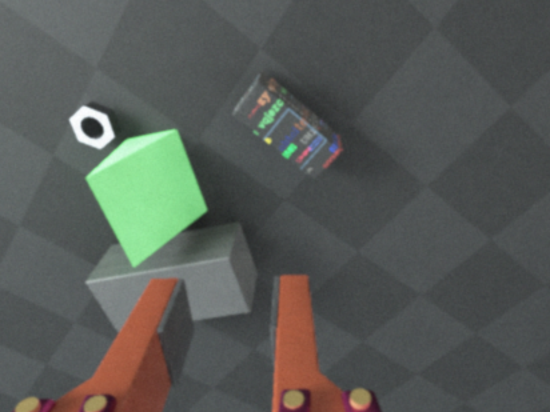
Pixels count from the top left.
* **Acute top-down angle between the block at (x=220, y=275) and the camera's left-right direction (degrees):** 14
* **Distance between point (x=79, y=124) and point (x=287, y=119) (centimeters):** 10.9
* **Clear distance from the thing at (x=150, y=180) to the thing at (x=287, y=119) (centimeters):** 3.8
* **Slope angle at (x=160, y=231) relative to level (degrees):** 61
